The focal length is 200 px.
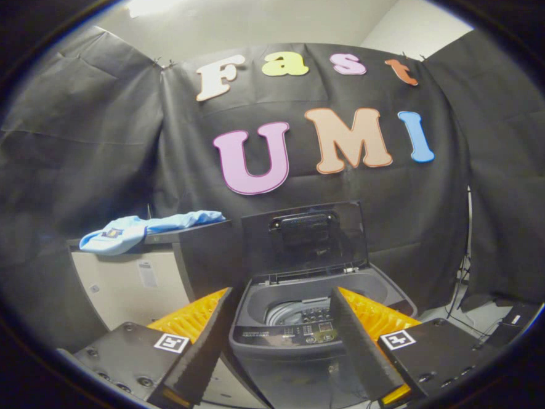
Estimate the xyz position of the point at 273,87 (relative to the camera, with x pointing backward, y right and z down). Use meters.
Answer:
(-0.729, -0.007, -0.580)

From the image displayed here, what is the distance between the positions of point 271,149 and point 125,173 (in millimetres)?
566

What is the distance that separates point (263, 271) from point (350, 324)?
18.71 inches

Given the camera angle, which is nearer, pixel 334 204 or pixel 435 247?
pixel 334 204

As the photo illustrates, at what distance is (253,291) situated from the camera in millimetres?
461

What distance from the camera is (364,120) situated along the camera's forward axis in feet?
2.244

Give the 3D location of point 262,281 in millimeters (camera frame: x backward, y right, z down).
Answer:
(-526, -32, 245)

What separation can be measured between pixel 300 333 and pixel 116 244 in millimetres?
340

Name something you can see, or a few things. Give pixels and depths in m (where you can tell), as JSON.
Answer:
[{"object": "black cloth wall", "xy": [84, 135]}, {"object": "tub", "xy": [290, 311], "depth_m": 0.463}, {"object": "top-loading washing machine", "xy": [294, 351]}, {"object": "cabinet", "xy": [133, 283], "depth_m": 0.267}, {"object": "control panel", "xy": [312, 332], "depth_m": 0.262}]

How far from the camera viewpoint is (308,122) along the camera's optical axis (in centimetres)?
71.1

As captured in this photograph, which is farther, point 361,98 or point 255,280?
point 361,98

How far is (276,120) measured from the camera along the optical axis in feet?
2.378

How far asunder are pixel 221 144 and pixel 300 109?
349mm

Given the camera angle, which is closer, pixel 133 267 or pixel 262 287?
pixel 133 267

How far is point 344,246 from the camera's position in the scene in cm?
51.4

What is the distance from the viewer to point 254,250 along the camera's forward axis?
0.542 metres

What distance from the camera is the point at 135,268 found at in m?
0.265

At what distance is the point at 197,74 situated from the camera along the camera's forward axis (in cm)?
76.9
